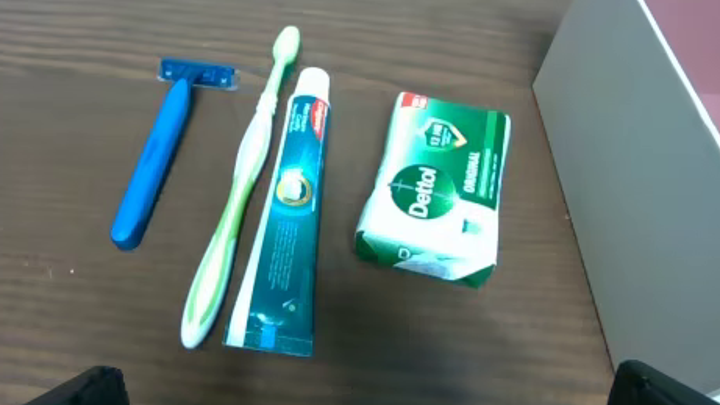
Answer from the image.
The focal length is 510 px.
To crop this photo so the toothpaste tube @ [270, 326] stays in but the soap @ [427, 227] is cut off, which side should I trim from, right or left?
right

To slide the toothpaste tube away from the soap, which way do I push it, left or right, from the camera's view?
left

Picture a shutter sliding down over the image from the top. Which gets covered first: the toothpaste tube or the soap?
the soap

